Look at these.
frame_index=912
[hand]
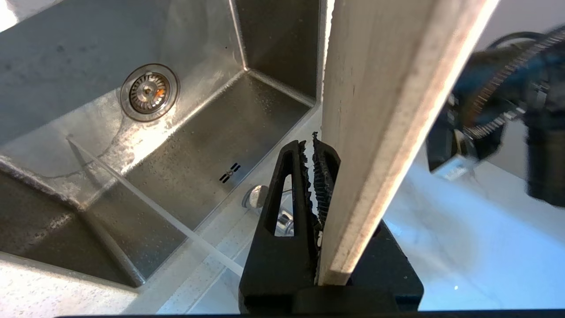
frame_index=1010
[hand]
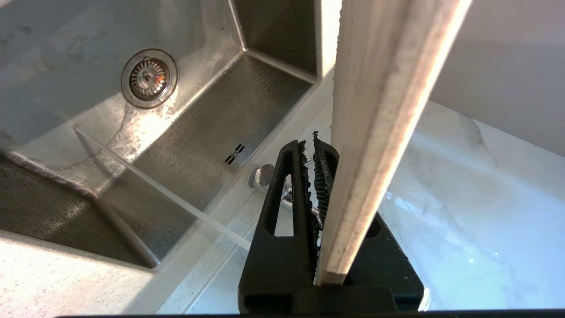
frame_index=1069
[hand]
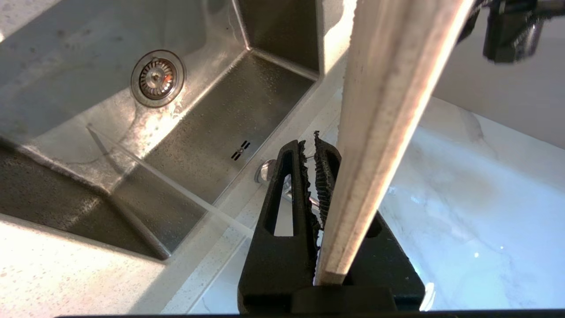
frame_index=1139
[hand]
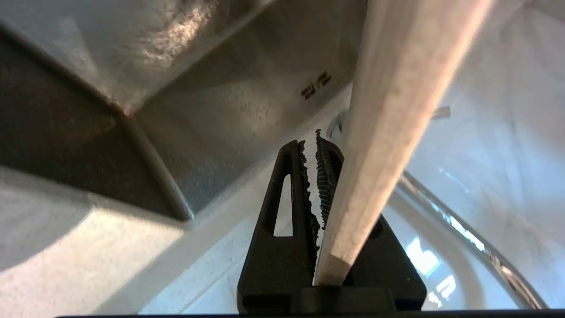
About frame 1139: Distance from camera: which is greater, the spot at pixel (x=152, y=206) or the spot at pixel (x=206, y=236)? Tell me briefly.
Probably the spot at pixel (x=206, y=236).
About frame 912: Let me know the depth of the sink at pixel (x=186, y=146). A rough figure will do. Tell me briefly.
Depth: 24 in.
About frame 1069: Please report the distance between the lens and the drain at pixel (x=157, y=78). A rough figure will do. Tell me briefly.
Approximately 22 in.
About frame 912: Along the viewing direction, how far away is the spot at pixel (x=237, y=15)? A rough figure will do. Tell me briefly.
It's about 23 in away.
